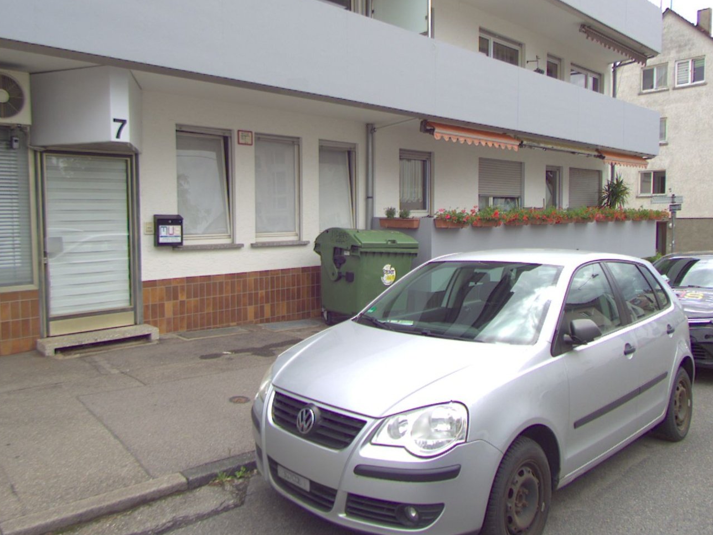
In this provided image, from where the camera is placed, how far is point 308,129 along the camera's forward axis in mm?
8689

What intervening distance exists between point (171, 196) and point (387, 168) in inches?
168

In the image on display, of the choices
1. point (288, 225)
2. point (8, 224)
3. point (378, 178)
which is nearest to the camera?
point (8, 224)

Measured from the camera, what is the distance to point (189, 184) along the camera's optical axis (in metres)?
7.51

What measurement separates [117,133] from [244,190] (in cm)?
251

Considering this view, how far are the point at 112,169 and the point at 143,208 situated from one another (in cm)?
60

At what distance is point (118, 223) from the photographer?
6.73 metres

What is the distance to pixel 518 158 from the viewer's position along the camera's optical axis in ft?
43.5

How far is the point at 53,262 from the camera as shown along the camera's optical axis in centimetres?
625

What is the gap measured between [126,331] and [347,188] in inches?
182

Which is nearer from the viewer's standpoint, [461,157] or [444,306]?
[444,306]

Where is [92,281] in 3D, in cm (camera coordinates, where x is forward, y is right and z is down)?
(656, -324, 16)

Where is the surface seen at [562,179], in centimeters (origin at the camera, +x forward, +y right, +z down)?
(1484, 544, -225)

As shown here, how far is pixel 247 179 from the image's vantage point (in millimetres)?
7959

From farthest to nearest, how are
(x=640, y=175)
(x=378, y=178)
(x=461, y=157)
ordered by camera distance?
(x=640, y=175)
(x=461, y=157)
(x=378, y=178)

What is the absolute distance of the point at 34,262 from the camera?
19.7 ft

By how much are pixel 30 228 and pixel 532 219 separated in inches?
330

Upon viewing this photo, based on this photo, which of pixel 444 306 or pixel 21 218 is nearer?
pixel 444 306

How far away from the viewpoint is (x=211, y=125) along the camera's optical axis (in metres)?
7.51

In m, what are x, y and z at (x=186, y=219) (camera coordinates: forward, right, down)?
(7.46, -2.36, -0.64)

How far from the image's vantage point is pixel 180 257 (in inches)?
286

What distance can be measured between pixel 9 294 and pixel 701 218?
31.1 meters

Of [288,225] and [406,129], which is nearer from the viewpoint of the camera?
[288,225]
